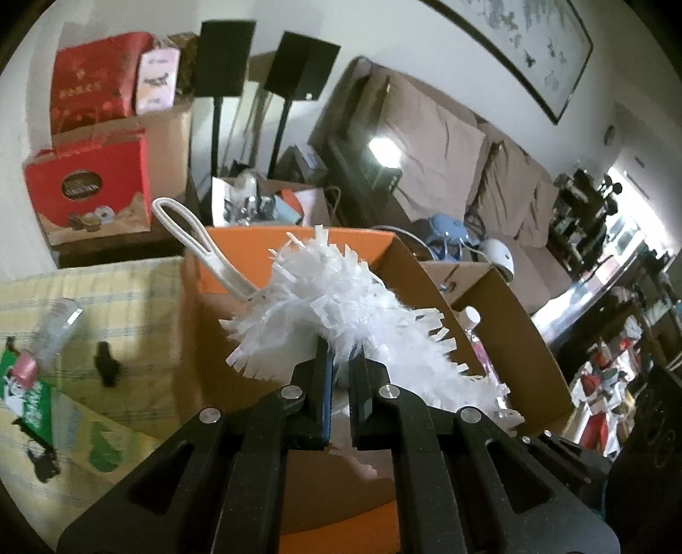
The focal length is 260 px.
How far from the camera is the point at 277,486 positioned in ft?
0.146

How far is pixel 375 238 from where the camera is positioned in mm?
313

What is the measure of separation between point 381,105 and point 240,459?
958mm

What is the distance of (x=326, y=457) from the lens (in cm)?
20.6

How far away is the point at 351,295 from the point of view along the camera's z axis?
0.373 ft

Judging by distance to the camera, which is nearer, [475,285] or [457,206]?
[475,285]

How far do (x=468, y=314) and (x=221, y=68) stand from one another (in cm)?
72.9

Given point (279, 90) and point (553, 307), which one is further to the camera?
point (553, 307)

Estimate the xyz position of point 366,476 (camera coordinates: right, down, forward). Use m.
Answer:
(0.027, 0.196, 0.201)

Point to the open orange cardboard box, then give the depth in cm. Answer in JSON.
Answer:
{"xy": [245, 257], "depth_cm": 27.0}

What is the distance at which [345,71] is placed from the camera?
79.2cm

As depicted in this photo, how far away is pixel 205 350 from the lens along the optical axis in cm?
23.5

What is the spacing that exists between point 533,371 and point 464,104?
1247 mm

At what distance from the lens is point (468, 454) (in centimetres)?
5.1

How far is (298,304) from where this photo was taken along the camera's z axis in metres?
0.107

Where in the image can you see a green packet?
(25, 396)

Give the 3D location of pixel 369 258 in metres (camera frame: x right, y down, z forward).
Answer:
(0.039, -0.021, 0.336)

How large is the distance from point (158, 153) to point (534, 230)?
1965 millimetres

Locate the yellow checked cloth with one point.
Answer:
(106, 298)

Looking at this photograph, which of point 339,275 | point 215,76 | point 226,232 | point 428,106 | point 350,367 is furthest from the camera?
point 428,106

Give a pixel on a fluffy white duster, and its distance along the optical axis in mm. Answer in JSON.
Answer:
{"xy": [341, 298], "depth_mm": 110}

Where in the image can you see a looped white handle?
(192, 238)
